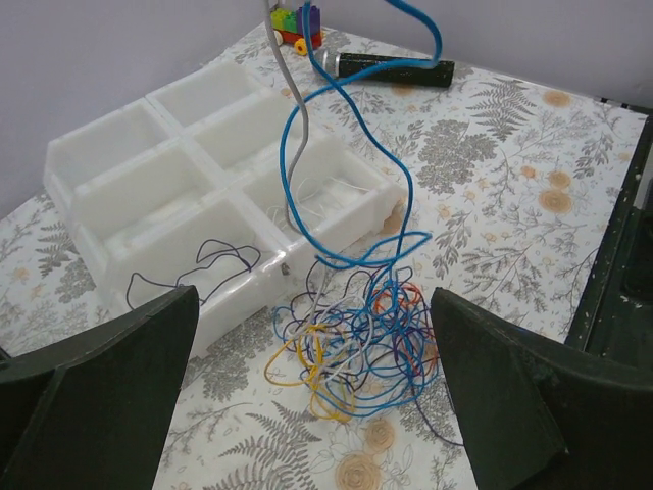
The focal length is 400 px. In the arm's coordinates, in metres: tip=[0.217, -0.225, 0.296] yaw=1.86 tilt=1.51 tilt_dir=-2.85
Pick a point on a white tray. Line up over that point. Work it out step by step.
White tray: pixel (154, 174)
Going straight down, the gripper lands at: (335, 442)
Gap right in the picture ≈ -0.223 m
Gap up in the picture ≈ 0.304 m
Picture right, in the arm's axes = (cos(yaw), sin(yaw)) = (cos(1.86), sin(1.86)) = (-0.285, 0.958)
Picture up, in the arm's axes = (-sin(yaw), cos(yaw)) = (-0.958, -0.285)
Move = gap right × picture right + gap up × picture up = -0.223 × (-0.285, 0.958) + 0.304 × (-0.958, -0.285) = (-0.228, -0.300) m
New position = tip + move = (0.217, -0.225) + (-0.228, -0.300) = (-0.011, -0.525) m
Length of the move = √((-0.228)² + (-0.300)²) = 0.377 m
Lined up before moving (within 0.02 m)? 0.377 ≥ 0.02, so no
